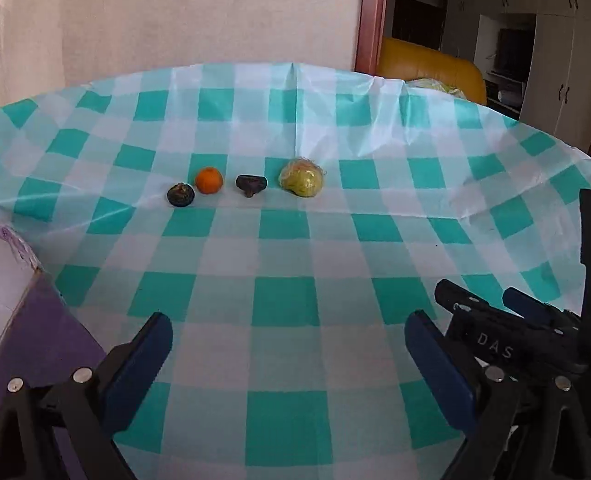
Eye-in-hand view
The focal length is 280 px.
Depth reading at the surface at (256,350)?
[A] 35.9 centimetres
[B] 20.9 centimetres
[B]

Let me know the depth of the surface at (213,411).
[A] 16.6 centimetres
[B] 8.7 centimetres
[A]

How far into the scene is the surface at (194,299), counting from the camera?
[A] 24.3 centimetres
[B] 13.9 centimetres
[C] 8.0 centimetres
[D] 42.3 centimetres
[A]

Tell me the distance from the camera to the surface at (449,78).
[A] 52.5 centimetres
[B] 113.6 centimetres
[B]

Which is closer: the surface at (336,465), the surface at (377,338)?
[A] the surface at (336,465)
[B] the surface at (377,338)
[A]

